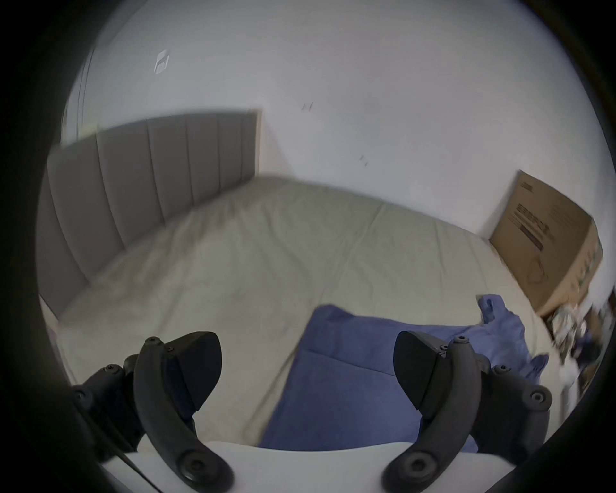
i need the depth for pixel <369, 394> Roughly 19.6 cm from the viewpoint.
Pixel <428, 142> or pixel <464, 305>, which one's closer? Pixel <464, 305> sits closer.
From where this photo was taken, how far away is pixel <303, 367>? Estimated at 22.8 cm.
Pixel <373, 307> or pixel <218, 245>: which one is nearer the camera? Pixel <373, 307> is closer to the camera.
